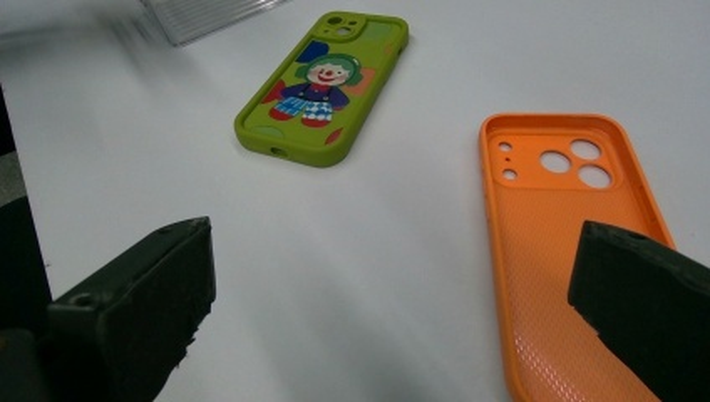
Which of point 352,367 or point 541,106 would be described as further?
point 541,106

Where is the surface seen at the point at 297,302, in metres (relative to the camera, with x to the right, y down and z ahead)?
(-0.026, 0.047, 0.167)

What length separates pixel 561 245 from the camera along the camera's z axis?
6.63 inches

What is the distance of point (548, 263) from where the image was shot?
16.4 centimetres

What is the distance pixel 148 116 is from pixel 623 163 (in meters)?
0.301

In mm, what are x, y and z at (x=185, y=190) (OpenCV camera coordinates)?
(-101, -6, 216)

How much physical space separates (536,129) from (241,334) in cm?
19.2

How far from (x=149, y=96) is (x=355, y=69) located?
159 mm

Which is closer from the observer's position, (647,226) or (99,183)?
(647,226)

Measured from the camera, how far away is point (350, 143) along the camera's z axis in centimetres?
21.8

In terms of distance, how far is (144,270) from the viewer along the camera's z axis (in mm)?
62

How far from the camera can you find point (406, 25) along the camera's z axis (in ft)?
0.901

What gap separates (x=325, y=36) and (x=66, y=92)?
0.214 meters

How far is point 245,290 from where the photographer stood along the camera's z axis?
0.569 ft

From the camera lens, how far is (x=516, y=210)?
7.20 inches

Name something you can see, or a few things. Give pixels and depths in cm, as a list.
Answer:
- green case (324, 86): 24.2 cm

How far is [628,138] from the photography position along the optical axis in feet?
0.619

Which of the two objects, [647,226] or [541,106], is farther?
[541,106]
